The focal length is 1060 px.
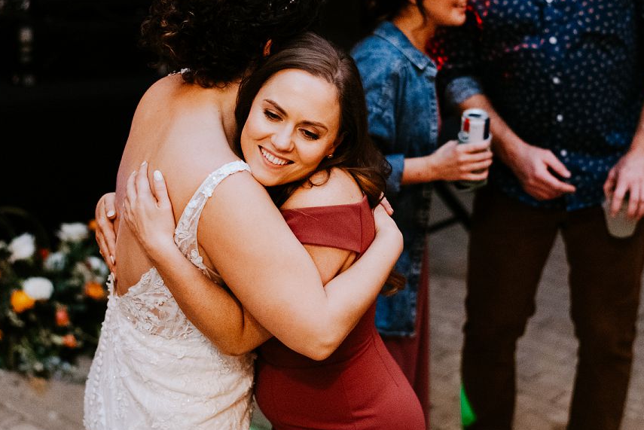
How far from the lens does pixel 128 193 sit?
2172mm

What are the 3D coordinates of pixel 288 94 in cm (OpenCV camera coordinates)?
(-7, -24, 210)

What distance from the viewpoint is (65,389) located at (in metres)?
4.24

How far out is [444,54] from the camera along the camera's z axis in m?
3.27

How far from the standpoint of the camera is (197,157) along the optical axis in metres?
2.09

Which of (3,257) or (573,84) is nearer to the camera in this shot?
(573,84)

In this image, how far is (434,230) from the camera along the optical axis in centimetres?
541

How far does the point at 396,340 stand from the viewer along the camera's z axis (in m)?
3.04

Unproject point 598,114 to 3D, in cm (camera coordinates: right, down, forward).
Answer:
(82, -30, 317)

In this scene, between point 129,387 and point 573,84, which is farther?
point 573,84

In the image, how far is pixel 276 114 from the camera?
2113mm

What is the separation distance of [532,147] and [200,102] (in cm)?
129

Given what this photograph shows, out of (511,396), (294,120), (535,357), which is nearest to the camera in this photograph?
(294,120)

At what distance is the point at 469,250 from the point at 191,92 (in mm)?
1492

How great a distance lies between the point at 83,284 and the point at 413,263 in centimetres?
195

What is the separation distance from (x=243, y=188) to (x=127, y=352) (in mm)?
542

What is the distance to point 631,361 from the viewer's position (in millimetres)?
3410

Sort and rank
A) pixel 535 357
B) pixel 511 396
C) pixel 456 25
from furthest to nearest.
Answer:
pixel 535 357, pixel 511 396, pixel 456 25

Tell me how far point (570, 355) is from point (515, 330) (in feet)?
3.81

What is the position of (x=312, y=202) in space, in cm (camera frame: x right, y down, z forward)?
(-2, -3, 216)

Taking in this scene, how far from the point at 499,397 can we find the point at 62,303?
6.41 ft

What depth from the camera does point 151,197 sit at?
2127mm
